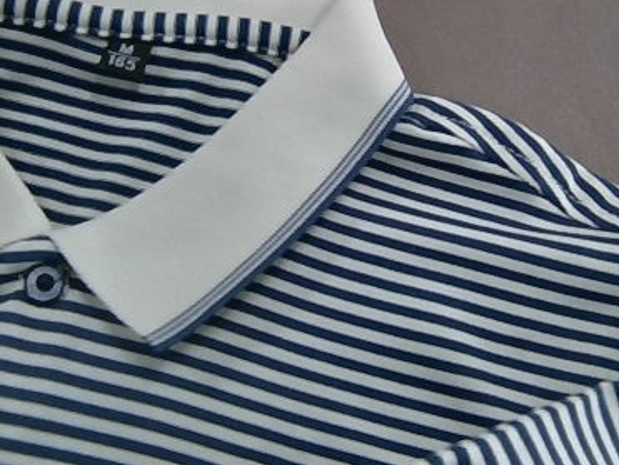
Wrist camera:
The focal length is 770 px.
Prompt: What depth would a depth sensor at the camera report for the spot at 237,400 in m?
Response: 0.214 m

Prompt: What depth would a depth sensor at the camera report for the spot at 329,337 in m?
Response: 0.220 m

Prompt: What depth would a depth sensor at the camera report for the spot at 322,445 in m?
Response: 0.210 m

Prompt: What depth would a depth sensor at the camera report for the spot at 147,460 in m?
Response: 0.208 m

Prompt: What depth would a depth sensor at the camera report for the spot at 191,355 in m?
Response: 0.218 m

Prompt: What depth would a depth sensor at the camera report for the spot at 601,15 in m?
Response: 0.256 m

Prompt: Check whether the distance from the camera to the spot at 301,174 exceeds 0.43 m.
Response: Nope

